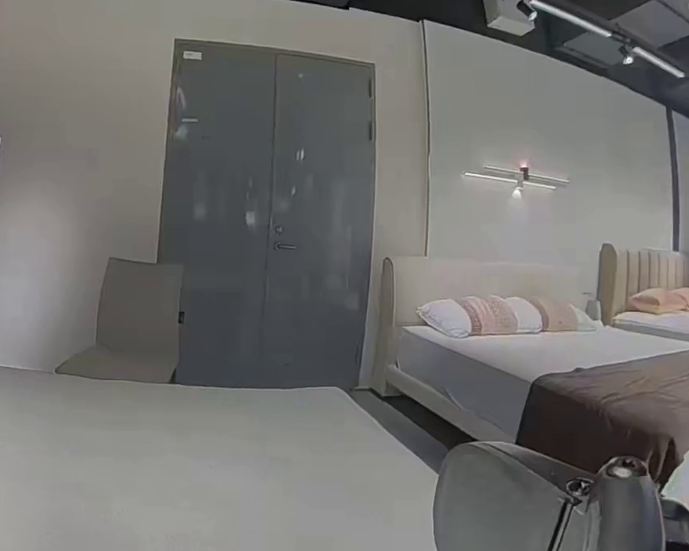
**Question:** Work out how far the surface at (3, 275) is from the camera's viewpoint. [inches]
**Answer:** The camera is 89.4 inches from the surface at (3, 275).

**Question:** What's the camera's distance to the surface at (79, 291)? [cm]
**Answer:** Maybe 248.7 centimeters.

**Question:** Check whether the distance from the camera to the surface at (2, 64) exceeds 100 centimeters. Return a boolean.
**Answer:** true

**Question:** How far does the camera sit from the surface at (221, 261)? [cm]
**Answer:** Maybe 285.0 centimeters.

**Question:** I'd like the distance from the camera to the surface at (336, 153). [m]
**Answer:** That's 3.106 meters.

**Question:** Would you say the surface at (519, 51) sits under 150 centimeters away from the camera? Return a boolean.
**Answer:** false

